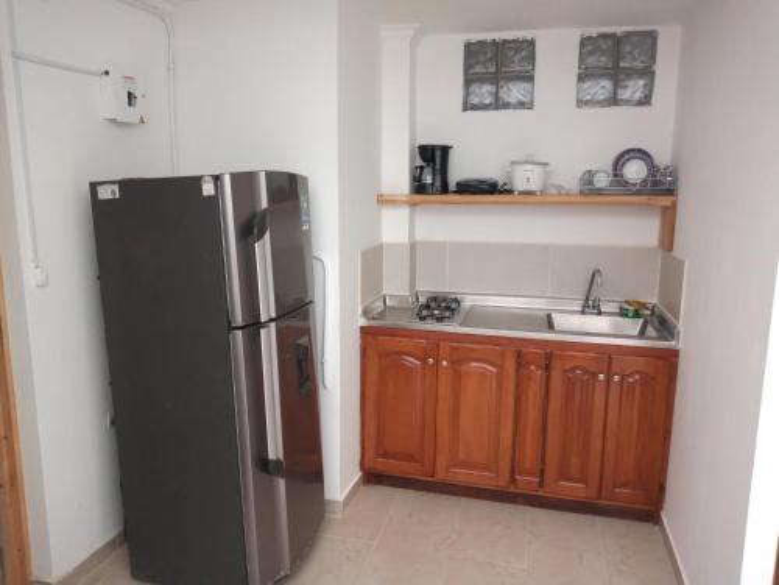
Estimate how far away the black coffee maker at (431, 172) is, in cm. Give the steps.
Endpoints: (433, 144), (433, 194)
True span ≈ 26.0 cm
Span in pixels = 194 - 144 = 50 px
Focal length ≈ 570 px
Distance = focal length × true span / span in pixels = 570 × 26.0 / 50 = 296.4 cm
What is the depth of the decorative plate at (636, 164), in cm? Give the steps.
Endpoints: (611, 166), (655, 166)
True span ≈ 21.8 cm
Span in pixels = 655 - 611 = 44 px
Distance = focal length × true span / span in pixels = 570 × 21.8 / 44 = 282.4 cm
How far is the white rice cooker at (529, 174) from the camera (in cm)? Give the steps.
Endpoints: (510, 175), (547, 175)
True span ≈ 18.6 cm
Span in pixels = 547 - 510 = 37 px
Distance = focal length × true span / span in pixels = 570 × 18.6 / 37 = 286.5 cm
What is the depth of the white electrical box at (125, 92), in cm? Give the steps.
Endpoints: (122, 71), (122, 123)
True span ≈ 20.6 cm
Span in pixels = 123 - 71 = 52 px
Distance = focal length × true span / span in pixels = 570 × 20.6 / 52 = 225.8 cm
